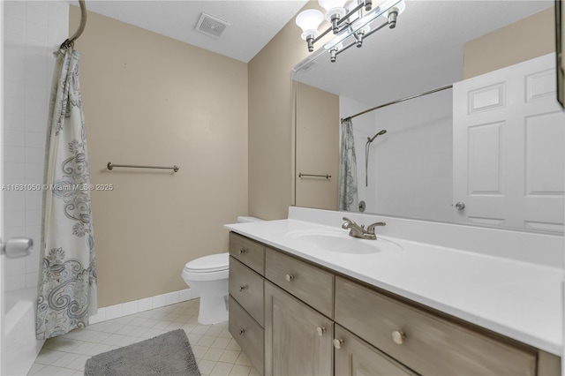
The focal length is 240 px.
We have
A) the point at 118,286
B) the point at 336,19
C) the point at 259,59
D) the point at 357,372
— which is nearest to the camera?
the point at 357,372

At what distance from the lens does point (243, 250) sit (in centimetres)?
134

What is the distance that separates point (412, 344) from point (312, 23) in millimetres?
1661

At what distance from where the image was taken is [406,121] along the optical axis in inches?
44.1

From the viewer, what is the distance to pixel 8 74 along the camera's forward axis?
60.2 inches

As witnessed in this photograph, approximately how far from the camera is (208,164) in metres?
2.27

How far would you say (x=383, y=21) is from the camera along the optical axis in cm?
120

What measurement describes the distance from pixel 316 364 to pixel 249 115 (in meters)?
2.16

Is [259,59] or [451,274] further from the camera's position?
[259,59]

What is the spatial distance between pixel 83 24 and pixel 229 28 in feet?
3.20

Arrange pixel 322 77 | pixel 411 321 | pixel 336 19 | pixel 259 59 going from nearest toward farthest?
pixel 411 321 → pixel 336 19 → pixel 322 77 → pixel 259 59

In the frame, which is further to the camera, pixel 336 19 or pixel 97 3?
pixel 97 3

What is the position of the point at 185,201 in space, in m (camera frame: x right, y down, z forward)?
(-0.87, 0.12, 2.16)

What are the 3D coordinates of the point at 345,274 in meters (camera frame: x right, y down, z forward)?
(0.20, 0.27, 0.74)

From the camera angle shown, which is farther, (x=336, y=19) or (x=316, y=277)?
(x=336, y=19)

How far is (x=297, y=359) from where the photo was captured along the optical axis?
3.08ft

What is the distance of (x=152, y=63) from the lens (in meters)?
2.01

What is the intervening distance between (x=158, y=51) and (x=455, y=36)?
2135mm

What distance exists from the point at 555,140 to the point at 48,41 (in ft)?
9.20

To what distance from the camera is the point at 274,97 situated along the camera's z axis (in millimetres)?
2047

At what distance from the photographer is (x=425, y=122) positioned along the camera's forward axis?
1.04 metres

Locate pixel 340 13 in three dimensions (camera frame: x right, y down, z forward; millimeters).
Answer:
(313, -943, 1291)

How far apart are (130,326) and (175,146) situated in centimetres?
143
